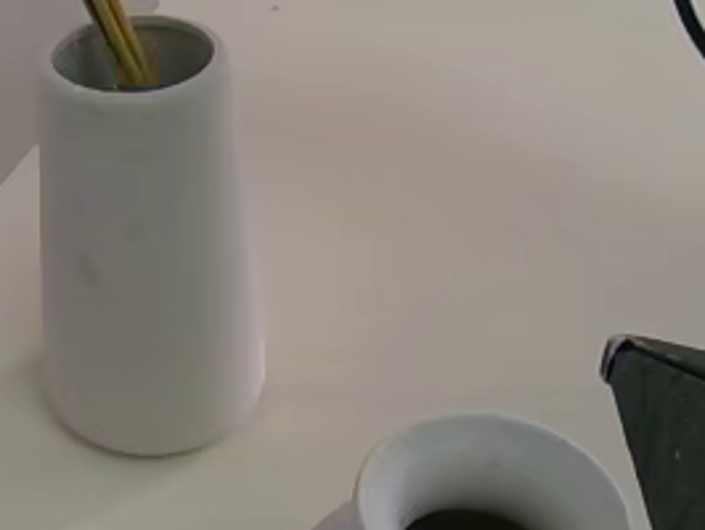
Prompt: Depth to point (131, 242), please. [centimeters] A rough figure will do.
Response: It's 31 cm away.

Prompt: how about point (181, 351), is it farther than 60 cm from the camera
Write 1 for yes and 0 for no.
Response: 0

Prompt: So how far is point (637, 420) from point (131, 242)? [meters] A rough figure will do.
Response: Approximately 0.23 m.

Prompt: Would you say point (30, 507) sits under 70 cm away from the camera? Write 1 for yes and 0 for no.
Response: 1

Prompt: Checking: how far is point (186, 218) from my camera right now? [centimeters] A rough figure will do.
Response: Looks like 32 cm.

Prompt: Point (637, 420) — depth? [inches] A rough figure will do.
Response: Its depth is about 4 in.

